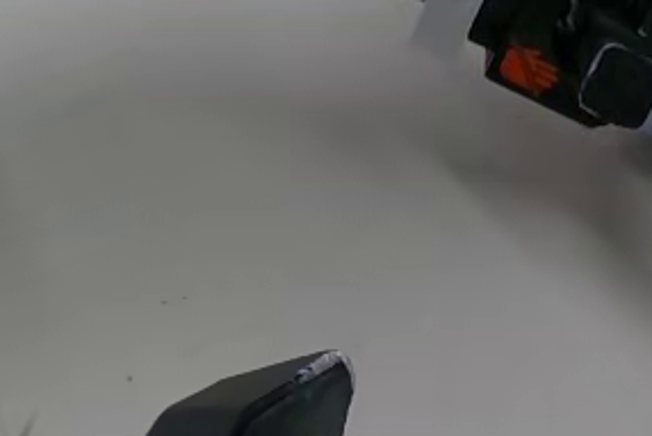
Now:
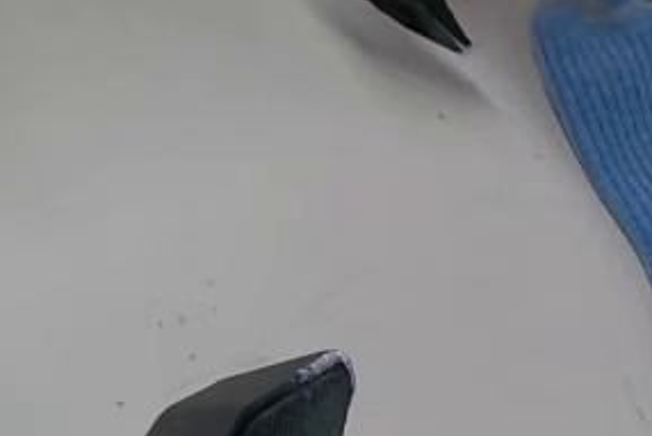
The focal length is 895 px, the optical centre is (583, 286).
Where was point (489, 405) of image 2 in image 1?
[491, 350]
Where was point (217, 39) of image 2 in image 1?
[199, 23]
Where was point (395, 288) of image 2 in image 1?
[392, 247]
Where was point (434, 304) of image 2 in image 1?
[431, 260]
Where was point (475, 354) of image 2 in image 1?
[474, 304]
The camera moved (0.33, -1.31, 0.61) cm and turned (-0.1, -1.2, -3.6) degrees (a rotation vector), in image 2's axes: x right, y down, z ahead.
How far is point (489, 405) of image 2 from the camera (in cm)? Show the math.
Match in image 1: (491, 350)
Lens distortion: small
With the camera's turn undone = (491, 350) rotated by (0.1, 1.2, 3.6) degrees = (506, 343)
Disparity in y = 343 − 405 = -62 px
Pixels from centre = 343 − 286 = 57 px
Depth = (focal length × move down − pixels from centre × move ahead) ÷ disparity = (895 × (-1.31) − 57 × 0.61) ÷ (-62) = (-1172.45 − 34.77) ÷ (-62) = -1207.22 ÷ (-62) = 19.5 cm
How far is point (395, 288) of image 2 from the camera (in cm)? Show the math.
Match in image 1: (392, 247)
Lens distortion: small
With the camera's turn undone = (392, 247) rotated by (0.1, 1.2, 3.6) degrees = (414, 234)
Disparity in y = 234 − 288 = -54 px
Pixels from centre = 234 − 286 = -52 px
Depth = (focal length × move down − pixels from centre × move ahead) ÷ disparity = (895 × (-1.31) − (-52) × 0.61) ÷ (-54) = (-1172.45 − (-31.72)) ÷ (-54) = -1140.73 ÷ (-54) = 21.1 cm
